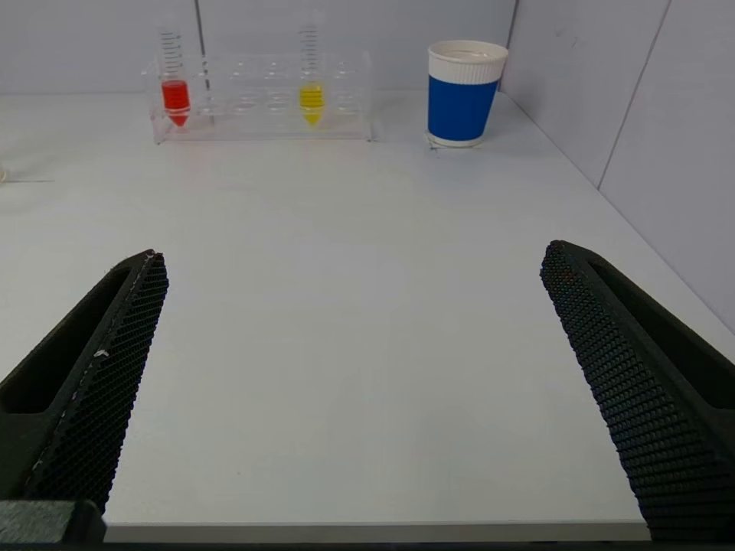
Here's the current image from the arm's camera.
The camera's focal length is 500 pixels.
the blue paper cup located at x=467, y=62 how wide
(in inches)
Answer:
2.4
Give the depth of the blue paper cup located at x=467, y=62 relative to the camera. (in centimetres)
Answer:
45.8
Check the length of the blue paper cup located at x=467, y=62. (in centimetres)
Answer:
11.0
